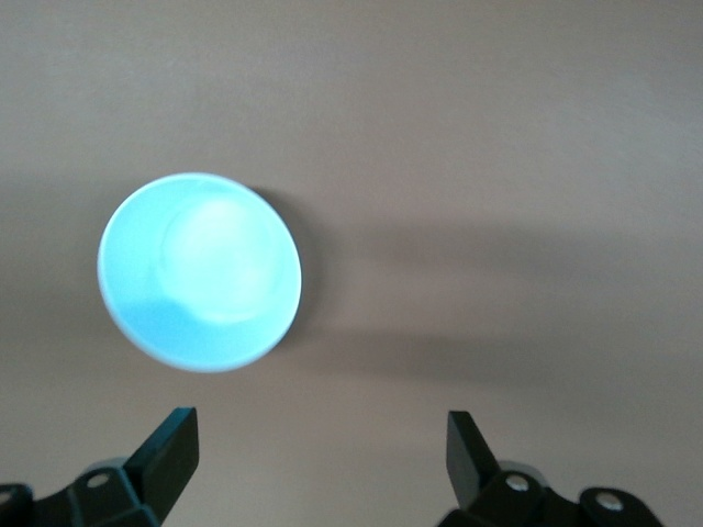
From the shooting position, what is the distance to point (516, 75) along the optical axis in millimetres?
266

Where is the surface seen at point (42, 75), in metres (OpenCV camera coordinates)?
(-0.196, -0.119, 0.264)

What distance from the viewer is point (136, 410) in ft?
1.046

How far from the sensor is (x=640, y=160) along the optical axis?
27.9 centimetres

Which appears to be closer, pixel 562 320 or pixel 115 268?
pixel 115 268

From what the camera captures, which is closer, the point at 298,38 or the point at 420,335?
the point at 298,38

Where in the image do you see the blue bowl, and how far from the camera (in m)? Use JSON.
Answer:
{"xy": [200, 272], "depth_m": 0.294}

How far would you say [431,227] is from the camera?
0.289 m

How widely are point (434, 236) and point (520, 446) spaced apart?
7.10 inches

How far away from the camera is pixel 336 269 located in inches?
11.63

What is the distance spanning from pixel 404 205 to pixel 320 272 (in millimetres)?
74

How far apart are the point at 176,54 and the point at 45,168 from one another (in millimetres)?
116

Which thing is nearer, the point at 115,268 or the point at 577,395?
the point at 115,268

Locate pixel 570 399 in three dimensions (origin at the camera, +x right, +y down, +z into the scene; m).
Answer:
(0.163, 0.101, 0.319)

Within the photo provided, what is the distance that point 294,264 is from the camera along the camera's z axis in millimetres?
259

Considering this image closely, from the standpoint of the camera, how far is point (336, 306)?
302mm

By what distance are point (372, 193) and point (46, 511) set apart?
0.228 meters

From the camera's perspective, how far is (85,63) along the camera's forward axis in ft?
0.862
